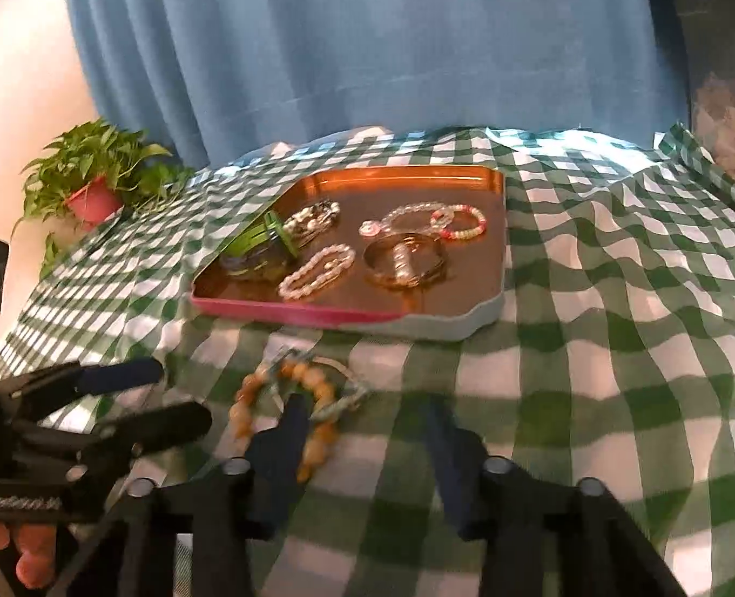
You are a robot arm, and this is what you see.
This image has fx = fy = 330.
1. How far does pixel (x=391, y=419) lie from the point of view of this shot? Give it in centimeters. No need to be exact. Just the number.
15
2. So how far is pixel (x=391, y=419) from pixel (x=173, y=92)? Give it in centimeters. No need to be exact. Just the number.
78
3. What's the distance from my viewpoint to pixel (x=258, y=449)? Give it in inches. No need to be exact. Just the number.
3
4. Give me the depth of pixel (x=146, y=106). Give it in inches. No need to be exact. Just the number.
22
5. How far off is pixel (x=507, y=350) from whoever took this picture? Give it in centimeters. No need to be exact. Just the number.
16
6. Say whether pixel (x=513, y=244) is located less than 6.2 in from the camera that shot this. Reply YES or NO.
NO
